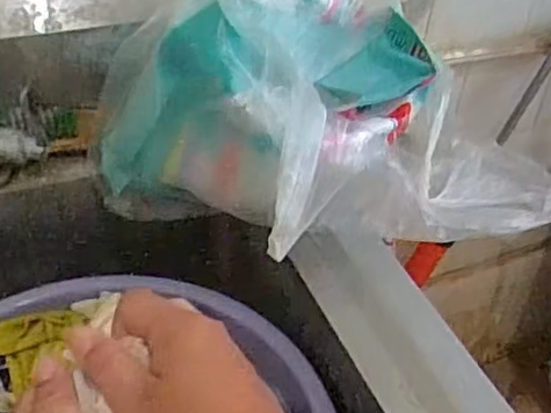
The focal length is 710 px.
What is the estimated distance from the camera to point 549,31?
857 millimetres

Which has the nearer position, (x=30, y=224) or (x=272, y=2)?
(x=272, y=2)

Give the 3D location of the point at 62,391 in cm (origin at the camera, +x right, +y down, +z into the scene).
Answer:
(-10.8, 9.4, 36.2)

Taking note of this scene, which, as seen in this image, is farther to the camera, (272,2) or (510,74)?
(510,74)

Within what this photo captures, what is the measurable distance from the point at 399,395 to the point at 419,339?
0.143 ft

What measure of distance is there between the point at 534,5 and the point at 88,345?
0.700 metres

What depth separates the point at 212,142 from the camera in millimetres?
546

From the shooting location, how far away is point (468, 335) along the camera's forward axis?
1263mm

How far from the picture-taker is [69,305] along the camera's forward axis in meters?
0.573

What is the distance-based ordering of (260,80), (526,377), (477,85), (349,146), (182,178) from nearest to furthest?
1. (260,80)
2. (349,146)
3. (182,178)
4. (477,85)
5. (526,377)

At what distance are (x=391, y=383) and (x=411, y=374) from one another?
15mm

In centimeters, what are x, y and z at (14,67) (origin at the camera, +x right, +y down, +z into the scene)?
(-21.6, -11.5, 58.7)

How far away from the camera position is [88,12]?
1.958 ft

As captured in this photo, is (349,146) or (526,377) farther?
(526,377)

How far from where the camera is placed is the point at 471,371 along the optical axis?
1.506 ft

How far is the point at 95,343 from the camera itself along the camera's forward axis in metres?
0.364

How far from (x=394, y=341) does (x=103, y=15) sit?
362 millimetres

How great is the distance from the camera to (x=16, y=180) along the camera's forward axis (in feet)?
1.933

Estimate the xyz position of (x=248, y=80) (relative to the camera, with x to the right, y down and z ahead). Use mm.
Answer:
(-17, -80, 448)

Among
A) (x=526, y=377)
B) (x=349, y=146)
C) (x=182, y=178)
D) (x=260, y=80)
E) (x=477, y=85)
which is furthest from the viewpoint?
(x=526, y=377)

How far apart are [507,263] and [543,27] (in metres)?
0.490

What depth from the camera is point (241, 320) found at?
56.1cm

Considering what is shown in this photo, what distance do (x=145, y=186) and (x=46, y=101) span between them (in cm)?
12.4
